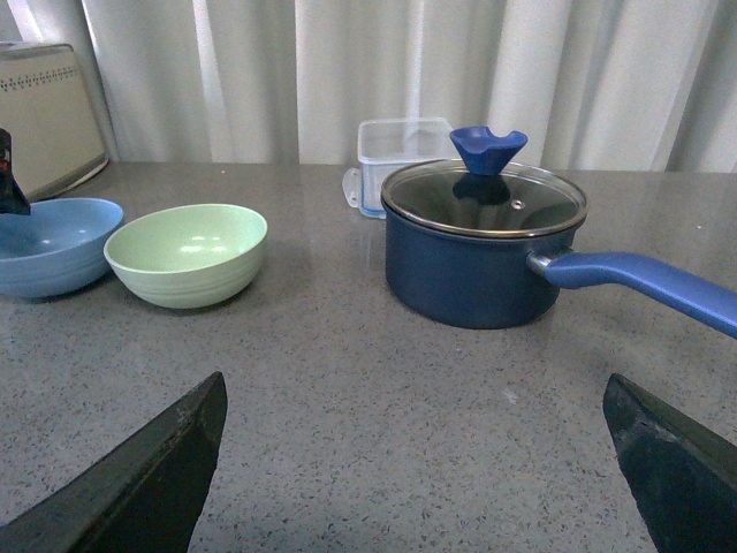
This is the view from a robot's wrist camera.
can u tell if the dark navy pot at (461, 271) is left or right of gripper
right
Question for the scene: gripper goes 300 mm ahead in its facing direction — is the dark navy pot at (461, 271) still beyond it? Reply YES or NO.
NO.
